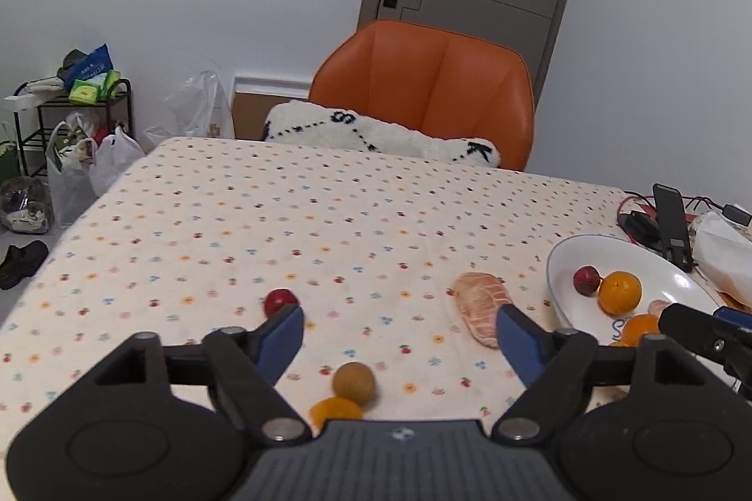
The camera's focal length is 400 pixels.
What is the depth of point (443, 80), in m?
0.825
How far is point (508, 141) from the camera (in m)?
0.743
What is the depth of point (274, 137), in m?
0.748
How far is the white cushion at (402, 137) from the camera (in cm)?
79.1
